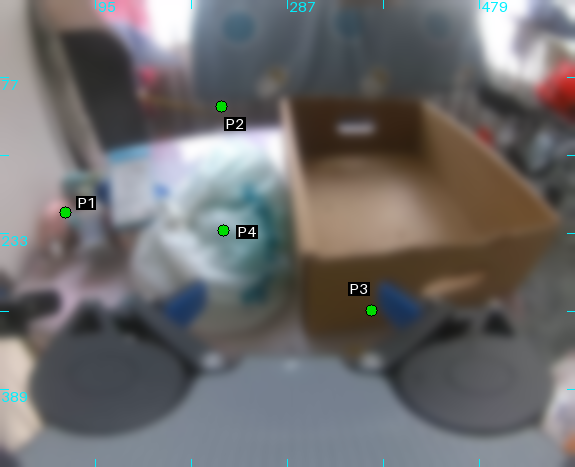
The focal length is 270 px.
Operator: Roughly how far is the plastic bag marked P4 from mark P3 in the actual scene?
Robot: 0.160 m
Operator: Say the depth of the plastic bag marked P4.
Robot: 0.263 m
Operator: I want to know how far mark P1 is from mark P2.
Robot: 1.321 m
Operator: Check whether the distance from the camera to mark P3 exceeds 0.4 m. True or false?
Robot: false
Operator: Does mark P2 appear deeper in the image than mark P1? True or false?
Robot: true
